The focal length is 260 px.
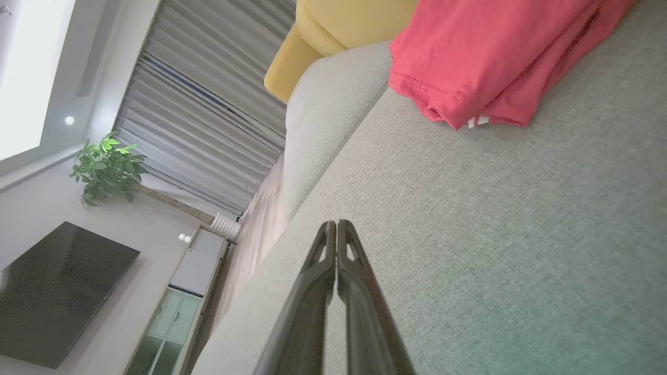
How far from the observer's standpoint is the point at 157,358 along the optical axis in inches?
71.47

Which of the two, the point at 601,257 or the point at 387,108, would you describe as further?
the point at 387,108

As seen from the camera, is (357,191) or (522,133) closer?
(522,133)

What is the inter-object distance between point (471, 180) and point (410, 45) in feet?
0.503

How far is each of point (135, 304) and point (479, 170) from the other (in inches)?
115.25

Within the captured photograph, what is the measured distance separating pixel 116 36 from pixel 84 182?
1.656 m

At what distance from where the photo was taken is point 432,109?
0.221 meters

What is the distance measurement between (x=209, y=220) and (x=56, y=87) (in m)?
2.025

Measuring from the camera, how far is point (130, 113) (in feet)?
10.722

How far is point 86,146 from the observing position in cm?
275.7

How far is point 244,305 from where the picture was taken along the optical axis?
1.438 ft

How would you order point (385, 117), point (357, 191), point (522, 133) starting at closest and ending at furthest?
point (522, 133)
point (357, 191)
point (385, 117)

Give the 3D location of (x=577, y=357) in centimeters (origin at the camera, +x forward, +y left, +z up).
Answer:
(9.7, -9.7, -6.0)

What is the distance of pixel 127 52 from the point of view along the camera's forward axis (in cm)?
279.6

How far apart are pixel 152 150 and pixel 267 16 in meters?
2.343

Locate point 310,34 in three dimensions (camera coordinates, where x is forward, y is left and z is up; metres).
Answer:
(1.791, 0.160, 1.225)

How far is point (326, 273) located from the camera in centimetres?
7.6

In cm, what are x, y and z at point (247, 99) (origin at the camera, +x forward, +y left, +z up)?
(341.4, 114.6, 145.7)

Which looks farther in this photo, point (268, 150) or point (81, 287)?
point (268, 150)

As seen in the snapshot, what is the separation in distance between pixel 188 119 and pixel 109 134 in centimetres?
93.9

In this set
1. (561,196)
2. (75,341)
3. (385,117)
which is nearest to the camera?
(561,196)

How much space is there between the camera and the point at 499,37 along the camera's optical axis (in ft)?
0.490

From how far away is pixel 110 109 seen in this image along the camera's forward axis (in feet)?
9.962
